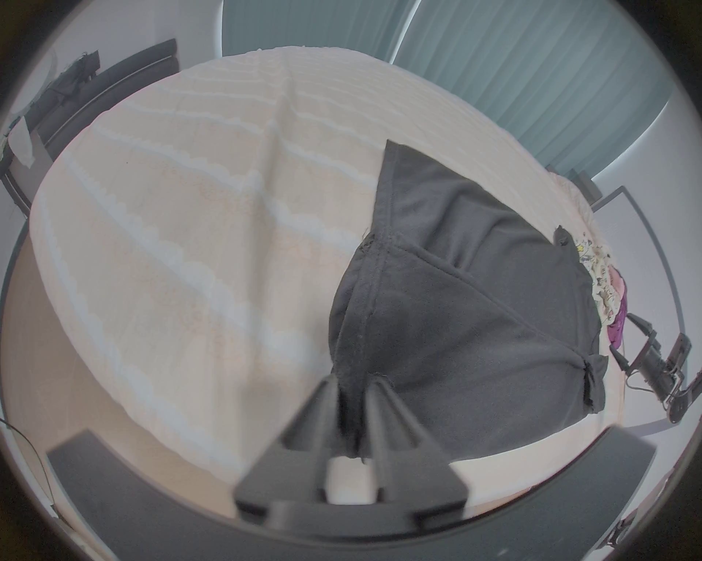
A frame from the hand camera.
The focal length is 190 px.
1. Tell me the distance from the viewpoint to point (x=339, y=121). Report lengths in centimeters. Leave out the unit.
19.9
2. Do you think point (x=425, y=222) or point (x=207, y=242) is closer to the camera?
point (x=207, y=242)
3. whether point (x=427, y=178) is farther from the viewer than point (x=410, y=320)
yes
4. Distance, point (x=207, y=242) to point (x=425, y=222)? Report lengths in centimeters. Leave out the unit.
16.5
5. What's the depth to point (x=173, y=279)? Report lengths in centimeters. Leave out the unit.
9.1
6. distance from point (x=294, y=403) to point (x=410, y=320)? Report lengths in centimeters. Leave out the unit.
8.2
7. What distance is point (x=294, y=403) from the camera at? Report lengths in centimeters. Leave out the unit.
8.8
